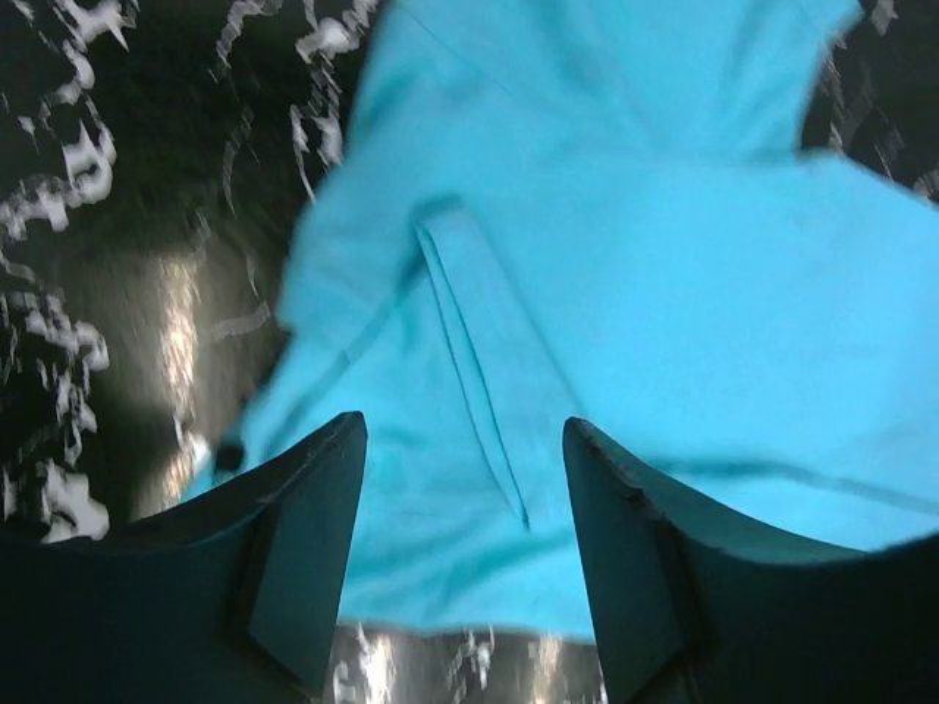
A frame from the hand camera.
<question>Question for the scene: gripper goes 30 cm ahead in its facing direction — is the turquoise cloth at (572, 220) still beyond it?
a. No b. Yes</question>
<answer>a. No</answer>
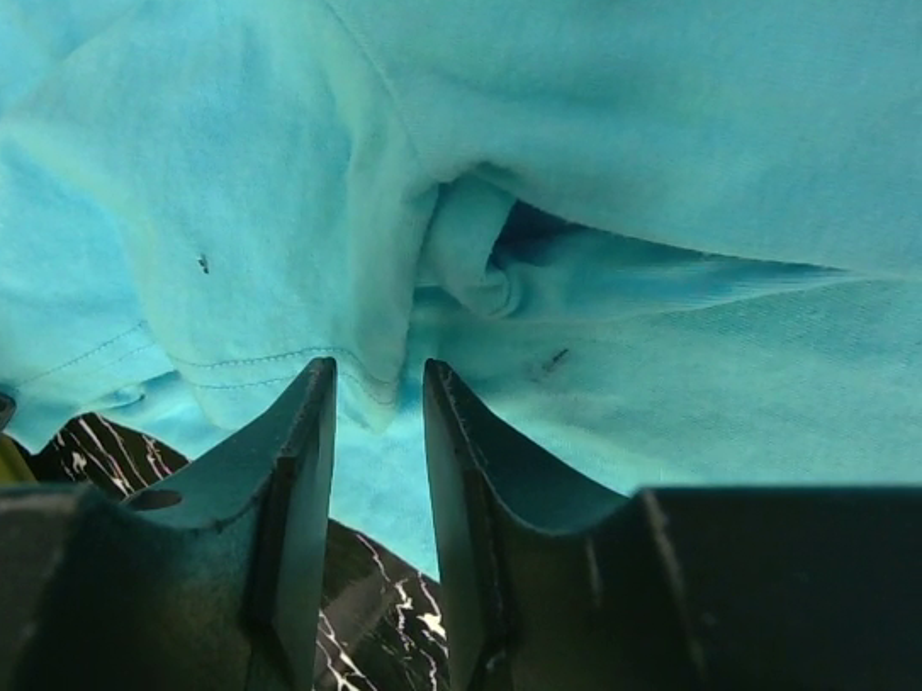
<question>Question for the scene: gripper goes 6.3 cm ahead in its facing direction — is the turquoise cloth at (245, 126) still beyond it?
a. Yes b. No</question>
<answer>b. No</answer>
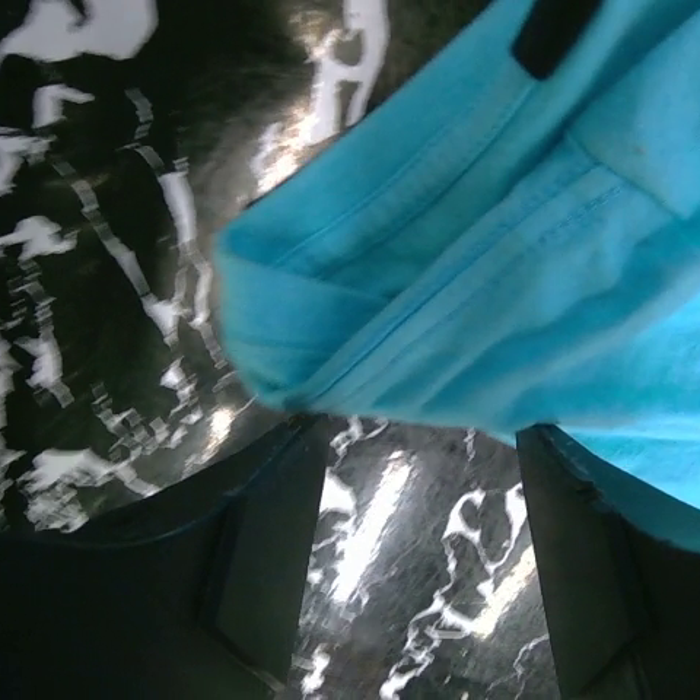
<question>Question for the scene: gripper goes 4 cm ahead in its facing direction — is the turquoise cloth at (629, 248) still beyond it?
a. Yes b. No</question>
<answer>b. No</answer>
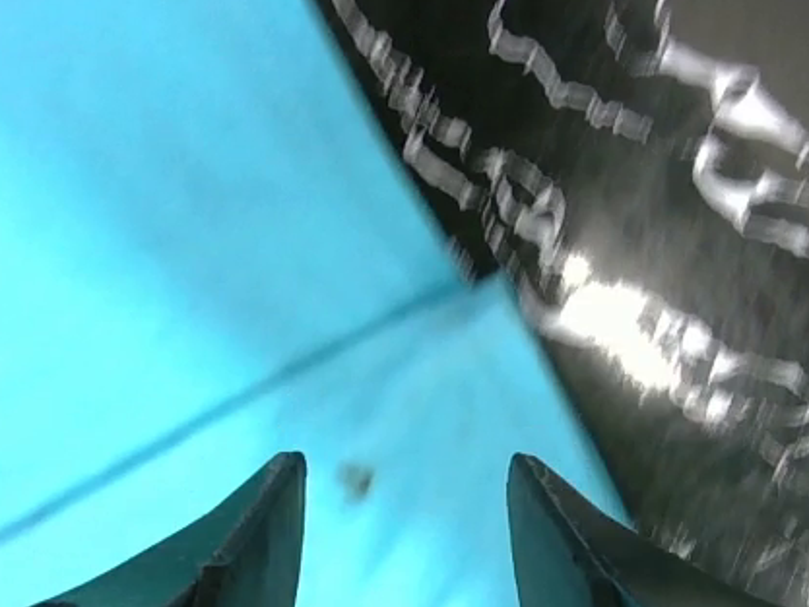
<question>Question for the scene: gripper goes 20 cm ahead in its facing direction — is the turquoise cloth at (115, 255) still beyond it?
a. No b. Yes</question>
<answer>a. No</answer>
